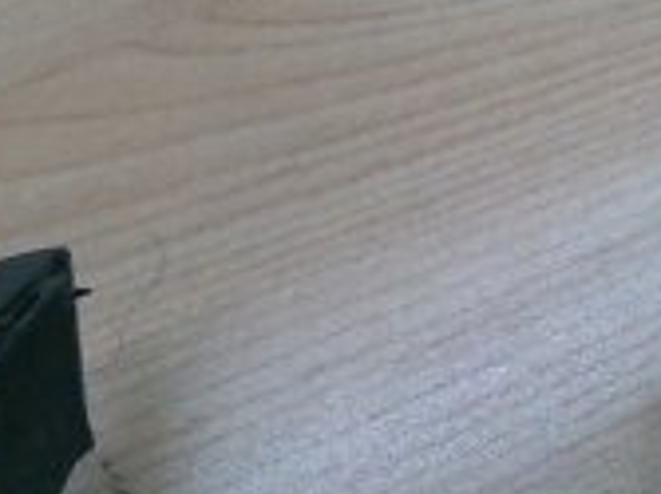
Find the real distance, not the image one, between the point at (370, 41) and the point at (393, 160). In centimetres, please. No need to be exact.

2 centimeters.

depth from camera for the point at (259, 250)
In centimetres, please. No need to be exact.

12 centimeters.

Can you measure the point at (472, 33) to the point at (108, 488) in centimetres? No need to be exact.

9 centimeters.

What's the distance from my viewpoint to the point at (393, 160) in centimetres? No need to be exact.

13 centimeters.

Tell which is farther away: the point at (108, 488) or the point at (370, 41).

The point at (370, 41).

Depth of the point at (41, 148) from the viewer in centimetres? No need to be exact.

13 centimeters.

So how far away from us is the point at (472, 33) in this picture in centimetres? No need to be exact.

13 centimeters.

